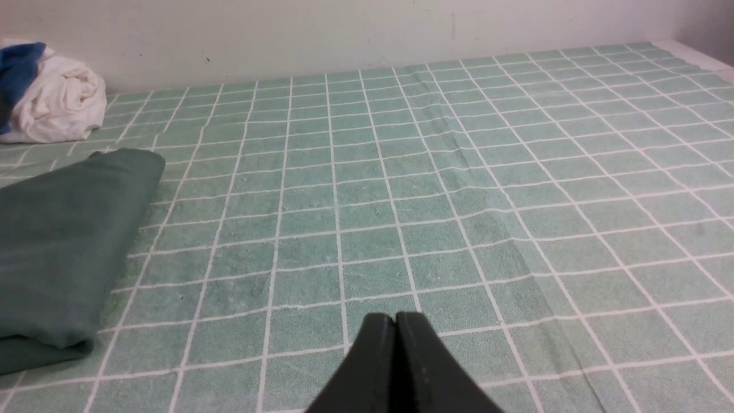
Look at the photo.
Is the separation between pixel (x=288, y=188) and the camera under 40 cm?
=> no
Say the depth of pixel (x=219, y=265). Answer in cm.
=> 39.8 cm, roughly.
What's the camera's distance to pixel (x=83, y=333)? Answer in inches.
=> About 12.3 in from the camera.
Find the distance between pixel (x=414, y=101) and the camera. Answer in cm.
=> Its depth is about 65.5 cm.
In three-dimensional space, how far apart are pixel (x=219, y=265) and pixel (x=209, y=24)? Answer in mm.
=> About 444 mm apart.
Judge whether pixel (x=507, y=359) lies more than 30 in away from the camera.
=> no
